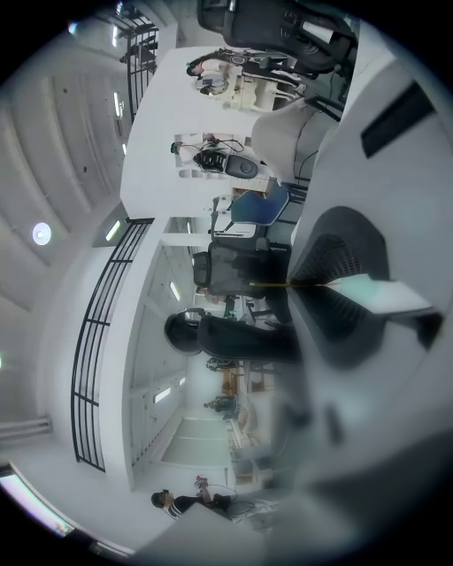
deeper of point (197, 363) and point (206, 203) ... point (197, 363)
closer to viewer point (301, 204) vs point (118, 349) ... point (301, 204)
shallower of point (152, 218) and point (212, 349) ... point (212, 349)
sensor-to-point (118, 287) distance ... 2.4 m
